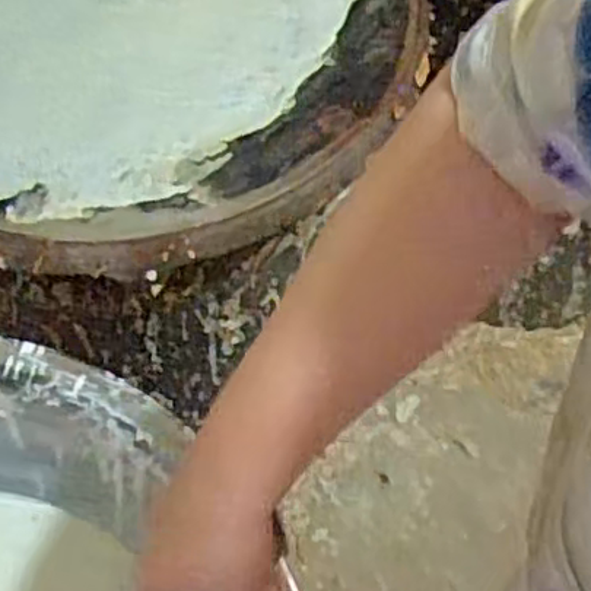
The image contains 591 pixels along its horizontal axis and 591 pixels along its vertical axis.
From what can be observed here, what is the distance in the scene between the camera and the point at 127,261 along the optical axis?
69.3 cm

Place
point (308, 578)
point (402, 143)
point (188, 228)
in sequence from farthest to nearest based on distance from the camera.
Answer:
point (308, 578) > point (188, 228) > point (402, 143)

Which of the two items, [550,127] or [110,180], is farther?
[110,180]

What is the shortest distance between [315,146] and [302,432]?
1.212ft

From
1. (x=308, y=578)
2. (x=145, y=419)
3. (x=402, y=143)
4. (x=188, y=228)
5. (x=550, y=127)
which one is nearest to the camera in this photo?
(x=550, y=127)

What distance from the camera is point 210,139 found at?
0.73 metres

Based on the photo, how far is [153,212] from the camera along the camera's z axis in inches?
27.46

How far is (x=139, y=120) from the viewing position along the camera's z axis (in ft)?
2.37

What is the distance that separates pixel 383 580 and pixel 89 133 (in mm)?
863

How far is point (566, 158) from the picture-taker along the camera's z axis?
0.34 m

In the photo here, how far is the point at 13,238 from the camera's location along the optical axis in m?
0.68

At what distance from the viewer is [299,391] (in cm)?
42.7

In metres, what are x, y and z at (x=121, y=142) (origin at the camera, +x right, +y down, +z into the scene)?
(-0.139, -0.122, 0.713)

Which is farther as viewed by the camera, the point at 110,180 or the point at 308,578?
the point at 308,578

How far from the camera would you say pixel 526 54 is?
13.35 inches

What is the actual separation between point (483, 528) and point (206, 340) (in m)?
0.68

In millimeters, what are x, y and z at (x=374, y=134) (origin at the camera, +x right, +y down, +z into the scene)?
(66, -136, 763)

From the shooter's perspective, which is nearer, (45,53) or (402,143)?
(402,143)

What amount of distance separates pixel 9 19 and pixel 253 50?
0.21 metres

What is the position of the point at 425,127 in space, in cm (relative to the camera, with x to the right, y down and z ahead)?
(5.5, -7.2, 38.5)

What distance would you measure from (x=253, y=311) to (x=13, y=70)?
32.1 cm

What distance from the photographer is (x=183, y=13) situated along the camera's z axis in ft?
2.54

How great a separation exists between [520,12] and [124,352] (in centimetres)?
62.0
